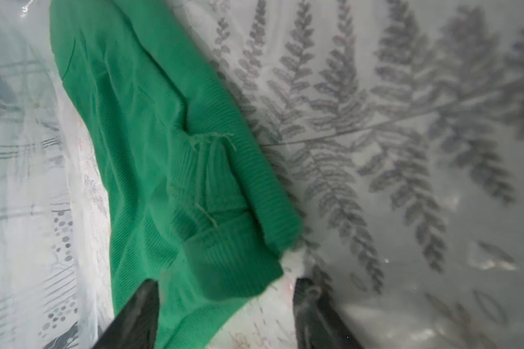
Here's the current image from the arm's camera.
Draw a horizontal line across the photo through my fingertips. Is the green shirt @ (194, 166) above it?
yes
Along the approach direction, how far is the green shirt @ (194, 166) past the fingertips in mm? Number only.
26
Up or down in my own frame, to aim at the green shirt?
up
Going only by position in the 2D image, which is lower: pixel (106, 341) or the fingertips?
pixel (106, 341)
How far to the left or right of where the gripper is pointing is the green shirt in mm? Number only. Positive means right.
-13
